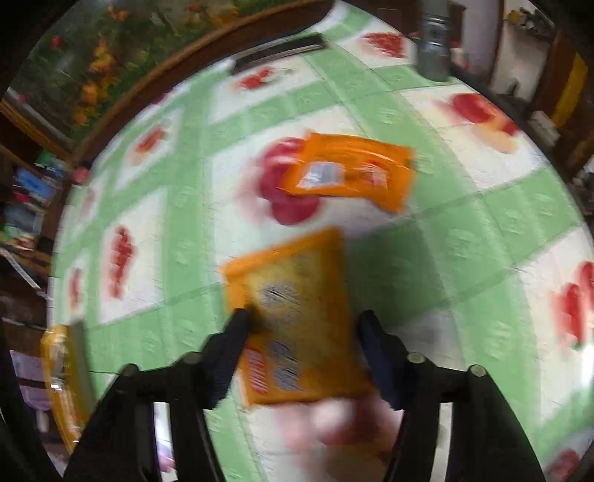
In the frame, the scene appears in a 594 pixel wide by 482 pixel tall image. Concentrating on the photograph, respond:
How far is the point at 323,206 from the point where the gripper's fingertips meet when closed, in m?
0.07

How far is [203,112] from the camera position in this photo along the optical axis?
0.800 feet

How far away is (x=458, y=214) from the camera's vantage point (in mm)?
126

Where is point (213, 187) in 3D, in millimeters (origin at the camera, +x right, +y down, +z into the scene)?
(-80, -61, 186)

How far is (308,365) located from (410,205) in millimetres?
116

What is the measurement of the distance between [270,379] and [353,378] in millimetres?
44

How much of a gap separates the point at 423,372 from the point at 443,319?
6.1 centimetres

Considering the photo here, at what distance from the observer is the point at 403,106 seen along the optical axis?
16.4cm

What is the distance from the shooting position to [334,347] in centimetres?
10.9

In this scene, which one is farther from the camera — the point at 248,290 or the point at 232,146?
the point at 232,146

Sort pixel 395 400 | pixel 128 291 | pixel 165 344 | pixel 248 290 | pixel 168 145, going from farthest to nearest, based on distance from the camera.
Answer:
pixel 168 145 → pixel 128 291 → pixel 165 344 → pixel 248 290 → pixel 395 400

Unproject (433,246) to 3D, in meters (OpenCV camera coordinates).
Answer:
(0.080, -0.006, 0.125)

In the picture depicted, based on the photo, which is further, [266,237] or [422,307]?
[266,237]

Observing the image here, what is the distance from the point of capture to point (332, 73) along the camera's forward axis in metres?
0.20

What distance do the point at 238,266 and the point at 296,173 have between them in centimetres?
7.2

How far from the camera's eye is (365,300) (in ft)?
0.42

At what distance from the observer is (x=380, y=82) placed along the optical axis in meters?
0.18

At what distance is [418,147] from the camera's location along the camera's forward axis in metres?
0.15

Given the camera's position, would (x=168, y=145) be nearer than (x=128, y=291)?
No

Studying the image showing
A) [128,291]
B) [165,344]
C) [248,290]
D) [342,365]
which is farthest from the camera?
[128,291]

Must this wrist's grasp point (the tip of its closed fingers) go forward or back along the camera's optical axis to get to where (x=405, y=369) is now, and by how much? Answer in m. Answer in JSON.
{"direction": "back", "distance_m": 0.059}

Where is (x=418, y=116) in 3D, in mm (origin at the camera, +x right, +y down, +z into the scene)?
(103, -124, 157)

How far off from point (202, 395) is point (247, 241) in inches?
4.42

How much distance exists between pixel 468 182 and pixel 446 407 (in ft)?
0.50

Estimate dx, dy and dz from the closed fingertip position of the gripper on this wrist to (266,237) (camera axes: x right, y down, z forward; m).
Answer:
(-0.026, -0.049, 0.027)

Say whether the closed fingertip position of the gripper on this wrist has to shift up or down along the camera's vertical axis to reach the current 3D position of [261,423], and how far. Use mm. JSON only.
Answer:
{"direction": "down", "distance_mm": 73}

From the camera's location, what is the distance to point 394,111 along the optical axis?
0.17 meters
